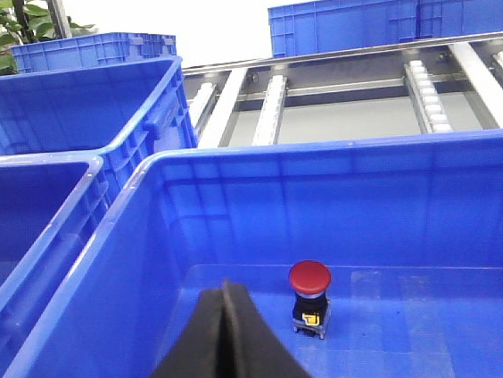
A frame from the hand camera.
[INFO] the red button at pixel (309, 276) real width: 4 centimeters.
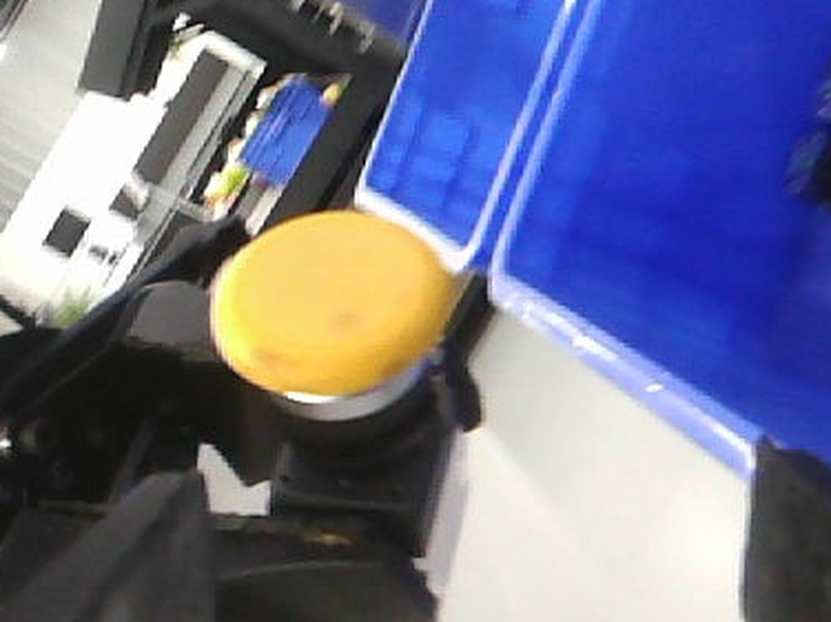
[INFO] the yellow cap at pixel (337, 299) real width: 4 centimeters.
